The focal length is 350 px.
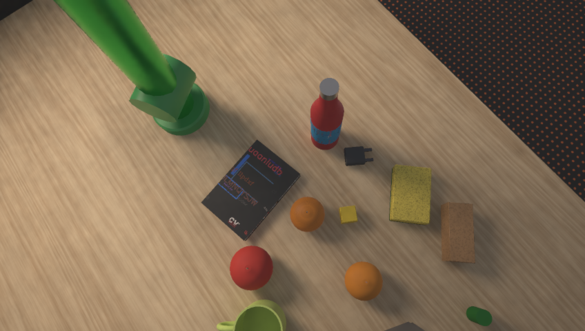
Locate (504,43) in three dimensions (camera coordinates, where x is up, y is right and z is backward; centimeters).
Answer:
(63.1, 110.0, -181.0)

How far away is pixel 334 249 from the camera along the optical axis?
2.278ft

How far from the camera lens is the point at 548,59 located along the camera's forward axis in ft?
5.82

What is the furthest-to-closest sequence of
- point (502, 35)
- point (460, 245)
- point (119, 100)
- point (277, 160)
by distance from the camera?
point (502, 35) > point (119, 100) > point (277, 160) > point (460, 245)

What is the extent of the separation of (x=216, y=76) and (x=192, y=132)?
144mm

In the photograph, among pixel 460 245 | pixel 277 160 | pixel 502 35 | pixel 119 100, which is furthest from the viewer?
pixel 502 35

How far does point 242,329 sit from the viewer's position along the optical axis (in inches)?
25.81

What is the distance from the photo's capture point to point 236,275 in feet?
2.06

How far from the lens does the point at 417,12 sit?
1.89 metres

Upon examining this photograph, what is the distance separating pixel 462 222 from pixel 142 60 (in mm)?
620

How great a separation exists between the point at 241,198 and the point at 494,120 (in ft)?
1.84

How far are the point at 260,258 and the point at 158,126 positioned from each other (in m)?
0.39

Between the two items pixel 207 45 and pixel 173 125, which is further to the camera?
pixel 207 45

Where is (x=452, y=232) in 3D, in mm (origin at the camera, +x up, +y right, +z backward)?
(-125, 296, -648)

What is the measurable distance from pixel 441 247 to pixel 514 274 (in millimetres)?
139

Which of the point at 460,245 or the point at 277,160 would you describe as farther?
the point at 277,160

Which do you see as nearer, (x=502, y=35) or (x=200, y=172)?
(x=200, y=172)

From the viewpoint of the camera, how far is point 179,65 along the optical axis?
657 mm

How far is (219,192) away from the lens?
2.360 feet

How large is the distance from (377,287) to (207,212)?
364mm

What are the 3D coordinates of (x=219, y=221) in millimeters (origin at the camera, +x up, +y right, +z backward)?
(-115, -152, -723)

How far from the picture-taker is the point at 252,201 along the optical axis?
71.1 cm

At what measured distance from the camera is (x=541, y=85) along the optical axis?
174.0 cm
